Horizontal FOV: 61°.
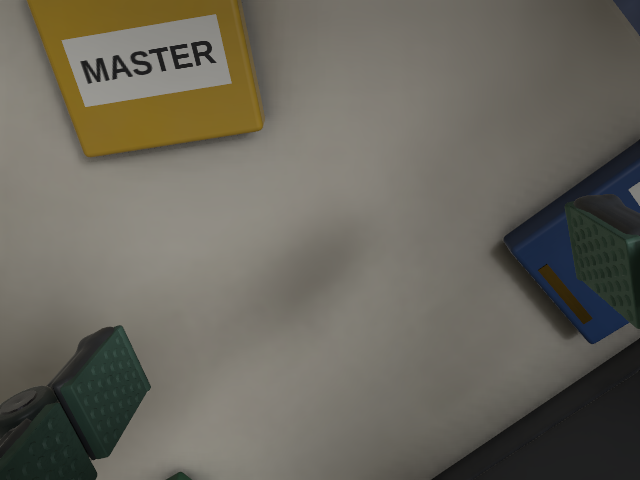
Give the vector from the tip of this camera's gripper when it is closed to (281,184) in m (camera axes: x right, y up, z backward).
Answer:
(-0.028, 0.049, -0.126)

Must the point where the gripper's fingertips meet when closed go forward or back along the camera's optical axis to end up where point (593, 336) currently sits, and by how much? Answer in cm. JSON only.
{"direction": "forward", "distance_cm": 15.5}

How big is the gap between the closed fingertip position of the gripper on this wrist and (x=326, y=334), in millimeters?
179

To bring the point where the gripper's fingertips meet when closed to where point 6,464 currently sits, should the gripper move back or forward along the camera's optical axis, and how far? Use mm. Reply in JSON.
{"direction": "back", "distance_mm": 53}

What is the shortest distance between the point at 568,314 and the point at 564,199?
0.230ft

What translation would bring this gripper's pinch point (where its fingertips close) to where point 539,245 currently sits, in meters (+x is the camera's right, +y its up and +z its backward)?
(0.111, 0.016, -0.126)

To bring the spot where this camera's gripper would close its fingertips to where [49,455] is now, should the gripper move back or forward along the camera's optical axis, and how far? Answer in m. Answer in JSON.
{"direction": "back", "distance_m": 0.041}

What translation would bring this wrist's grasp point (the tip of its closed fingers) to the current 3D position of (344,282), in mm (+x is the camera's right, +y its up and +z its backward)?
(8, -6, -156)

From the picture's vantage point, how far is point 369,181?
0.969 ft

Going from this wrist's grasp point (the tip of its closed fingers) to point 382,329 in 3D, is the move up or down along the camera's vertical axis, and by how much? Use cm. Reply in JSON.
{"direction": "down", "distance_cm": 3.7}

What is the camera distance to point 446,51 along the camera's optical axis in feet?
0.868

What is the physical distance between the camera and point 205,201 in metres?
0.299

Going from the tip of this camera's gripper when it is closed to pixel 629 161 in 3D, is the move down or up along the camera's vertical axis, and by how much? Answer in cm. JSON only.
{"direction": "up", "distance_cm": 5.9}

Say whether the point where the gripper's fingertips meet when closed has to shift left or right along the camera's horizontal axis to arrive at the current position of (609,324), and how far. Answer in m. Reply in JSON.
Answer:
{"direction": "right", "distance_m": 0.163}

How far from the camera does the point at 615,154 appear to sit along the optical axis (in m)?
0.290

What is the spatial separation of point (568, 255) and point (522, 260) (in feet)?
0.081

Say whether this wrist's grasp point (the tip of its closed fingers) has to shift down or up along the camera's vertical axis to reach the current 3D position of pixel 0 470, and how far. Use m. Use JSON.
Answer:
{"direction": "down", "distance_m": 0.029}

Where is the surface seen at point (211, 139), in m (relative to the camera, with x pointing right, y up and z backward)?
(-0.056, 0.052, -0.283)

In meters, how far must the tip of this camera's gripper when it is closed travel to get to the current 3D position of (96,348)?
0.074

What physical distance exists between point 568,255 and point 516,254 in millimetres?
29
